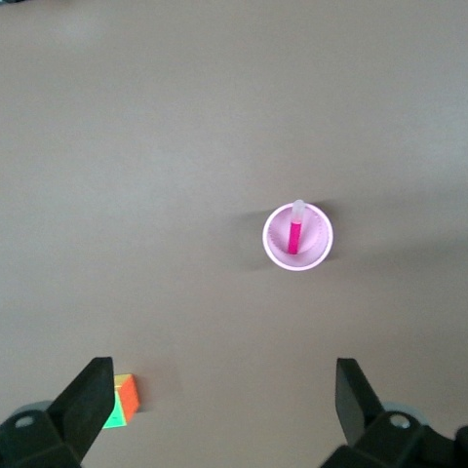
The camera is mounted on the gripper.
Homework: given the wrist camera view, must the robot's hand move up or down to point directly at the pink marker seen at (293, 232)?
up
Still short of the pink marker seen at (293, 232) after the jaws advance 0.5 m straight ahead? Answer yes or no.
no
Relative to the gripper, how far over to the left or right is the pink marker seen at (293, 232)? Roughly is fine.
0.07 m right
